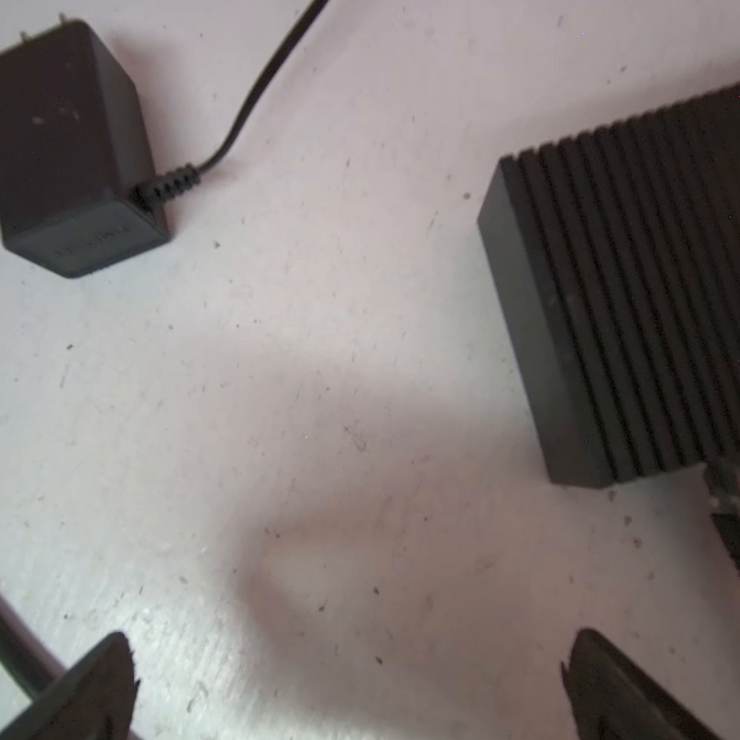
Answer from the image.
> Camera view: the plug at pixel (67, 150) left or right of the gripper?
left
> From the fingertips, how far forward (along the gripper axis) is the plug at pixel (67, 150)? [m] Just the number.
0.067
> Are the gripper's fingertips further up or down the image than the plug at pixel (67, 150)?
down
